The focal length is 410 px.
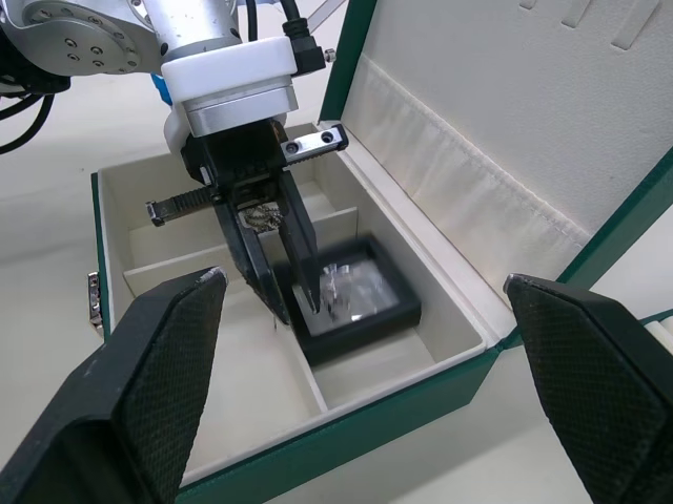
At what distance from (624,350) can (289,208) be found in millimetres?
172

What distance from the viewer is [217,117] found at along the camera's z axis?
0.155 metres

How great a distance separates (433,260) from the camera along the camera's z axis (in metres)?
0.241

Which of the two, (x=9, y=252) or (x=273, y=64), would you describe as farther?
(x=9, y=252)

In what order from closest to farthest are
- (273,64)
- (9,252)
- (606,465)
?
(606,465), (273,64), (9,252)

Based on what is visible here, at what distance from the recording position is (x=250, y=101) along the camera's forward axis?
0.156m

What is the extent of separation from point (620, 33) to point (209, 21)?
0.553 feet

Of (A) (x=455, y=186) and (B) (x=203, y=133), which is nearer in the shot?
(B) (x=203, y=133)

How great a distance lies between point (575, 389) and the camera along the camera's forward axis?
7.5cm

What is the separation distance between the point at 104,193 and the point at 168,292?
0.229 meters

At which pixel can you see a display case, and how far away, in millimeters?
(354, 297), 257 millimeters

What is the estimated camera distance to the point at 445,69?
244 mm

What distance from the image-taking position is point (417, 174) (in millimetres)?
275

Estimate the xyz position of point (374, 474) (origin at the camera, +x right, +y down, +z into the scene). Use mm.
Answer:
(18, 110, 202)

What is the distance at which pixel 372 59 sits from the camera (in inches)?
11.99

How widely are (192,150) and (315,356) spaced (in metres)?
0.128

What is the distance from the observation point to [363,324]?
238 mm

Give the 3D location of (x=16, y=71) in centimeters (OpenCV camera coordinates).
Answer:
(-20.3, -11.4, 25.5)
